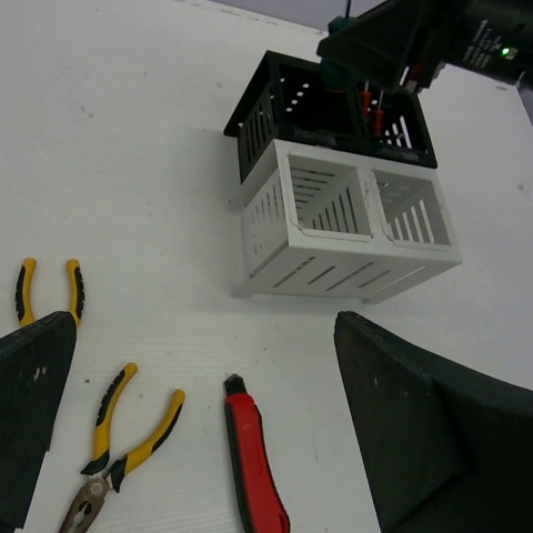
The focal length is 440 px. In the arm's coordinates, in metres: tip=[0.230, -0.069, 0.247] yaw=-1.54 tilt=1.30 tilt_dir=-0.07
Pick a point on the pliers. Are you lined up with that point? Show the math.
Pliers: at (88, 502)
Spot straight below the gripper: (118, 400)
Offset right in the picture ≈ -0.016 m
Offset up in the picture ≈ -0.079 m
Picture right, in the arm's axes = (cos(yaw), sin(yaw)) = (cos(-1.54), sin(-1.54)) = (0.031, -1.000)
Picture up, in the arm's axes = (-sin(yaw), cos(yaw)) = (1.000, 0.031)
Move = offset right · picture right + offset up · picture up = -0.016 · (0.031, -1.000) + (-0.079) · (1.000, 0.031) = (-0.079, 0.014) m
New position = tip + move = (0.230, -0.069) + (-0.079, 0.014) = (0.151, -0.055) m
Length of the move = √((-0.079)² + 0.014²) = 0.080 m
Lined up (within 0.02 m)? 0.080 ≥ 0.02, so no
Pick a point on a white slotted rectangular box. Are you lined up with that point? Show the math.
White slotted rectangular box: at (386, 235)
Spot straight below the gripper: (118, 400)
Offset right in the picture ≈ 0.207 m
Offset up in the picture ≈ 0.134 m
Picture right, in the arm's axes = (cos(yaw), sin(yaw)) = (cos(-1.54), sin(-1.54)) = (0.031, -1.000)
Picture up, in the arm's axes = (-sin(yaw), cos(yaw)) = (1.000, 0.031)
Move = offset right · picture right + offset up · picture up = 0.207 · (0.031, -1.000) + 0.134 · (1.000, 0.031) = (0.140, -0.203) m
New position = tip + move = (0.230, -0.069) + (0.140, -0.203) = (0.370, -0.272) m
Length of the move = √(0.140² + (-0.203)²) = 0.247 m
Lined up (within 0.02 m)? 0.247 ≥ 0.02, so no
